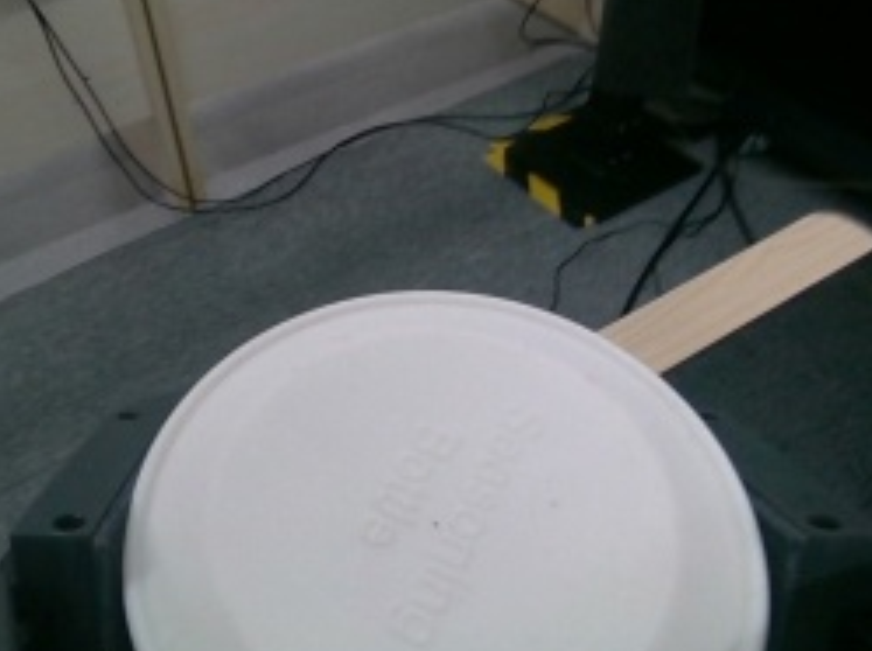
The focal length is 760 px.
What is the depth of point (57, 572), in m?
0.074
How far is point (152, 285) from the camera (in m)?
1.606
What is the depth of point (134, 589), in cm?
7.7
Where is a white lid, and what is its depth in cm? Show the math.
Position in the image: (446, 544)
Edges: (124, 552), (761, 552)
Span in the image = 761 - 124 = 637 px
Physical span ≈ 6.4 cm
Depth = focal length · physical span / span in the image = 760 · 6.4 / 637 = 7.6 cm
